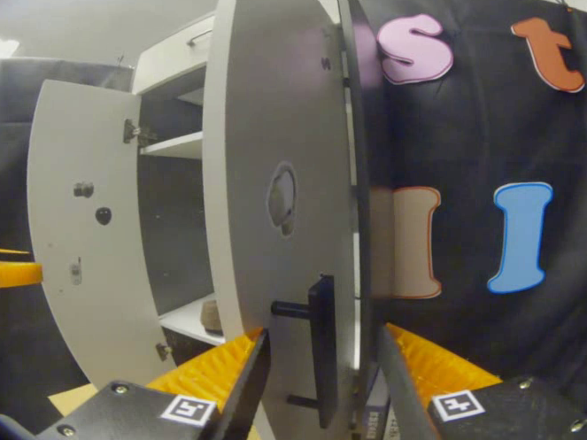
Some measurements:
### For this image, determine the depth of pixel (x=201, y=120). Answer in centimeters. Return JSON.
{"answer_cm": 76.7}

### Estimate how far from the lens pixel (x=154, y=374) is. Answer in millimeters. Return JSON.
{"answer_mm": 548}

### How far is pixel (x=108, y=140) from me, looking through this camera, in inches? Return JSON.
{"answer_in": 19.1}

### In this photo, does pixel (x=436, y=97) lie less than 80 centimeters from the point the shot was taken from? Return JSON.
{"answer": true}

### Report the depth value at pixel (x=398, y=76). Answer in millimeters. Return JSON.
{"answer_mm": 504}

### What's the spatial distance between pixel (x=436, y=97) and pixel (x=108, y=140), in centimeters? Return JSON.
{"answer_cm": 69.1}

